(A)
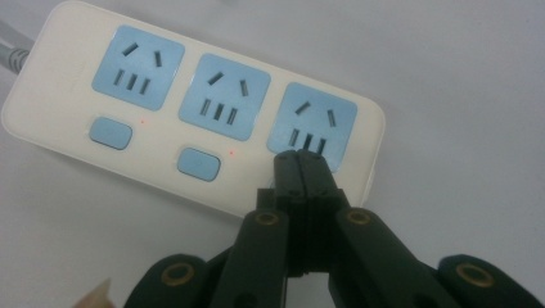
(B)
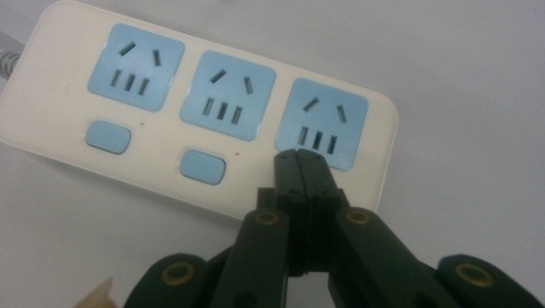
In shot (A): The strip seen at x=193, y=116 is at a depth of 12.4 cm.
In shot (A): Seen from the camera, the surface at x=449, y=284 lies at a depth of 5.4 cm.
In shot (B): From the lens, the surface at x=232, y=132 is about 11.7 cm away.
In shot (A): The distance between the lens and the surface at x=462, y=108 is 16.0 cm.
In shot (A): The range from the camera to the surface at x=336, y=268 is 7.3 cm.
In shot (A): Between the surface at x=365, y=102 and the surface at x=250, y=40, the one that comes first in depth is the surface at x=365, y=102.
